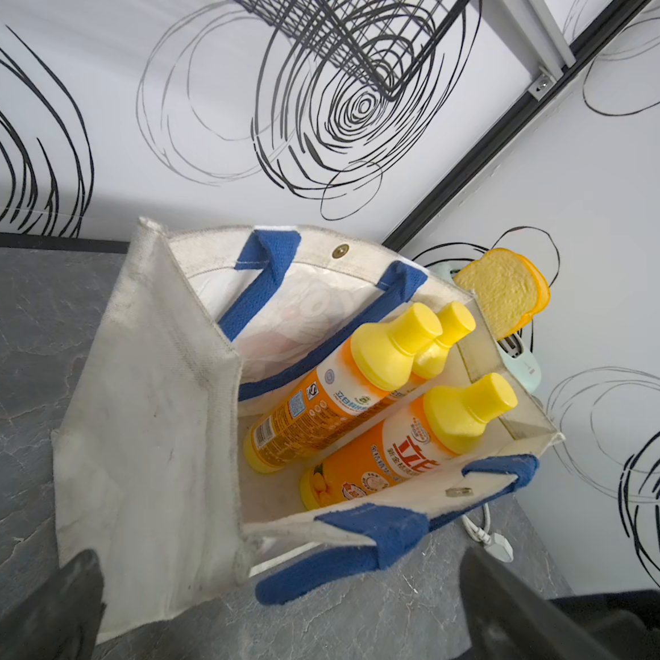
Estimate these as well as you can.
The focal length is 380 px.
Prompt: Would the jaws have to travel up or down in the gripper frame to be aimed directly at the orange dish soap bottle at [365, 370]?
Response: Down.

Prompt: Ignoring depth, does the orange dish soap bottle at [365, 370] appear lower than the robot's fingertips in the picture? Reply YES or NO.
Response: NO.

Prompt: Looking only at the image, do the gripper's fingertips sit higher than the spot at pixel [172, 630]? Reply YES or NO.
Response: YES.

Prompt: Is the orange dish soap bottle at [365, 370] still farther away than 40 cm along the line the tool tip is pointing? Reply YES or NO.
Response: NO.

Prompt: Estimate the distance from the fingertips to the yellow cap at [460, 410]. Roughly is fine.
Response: 24 cm.

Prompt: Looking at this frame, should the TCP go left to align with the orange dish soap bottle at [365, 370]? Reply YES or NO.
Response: NO.

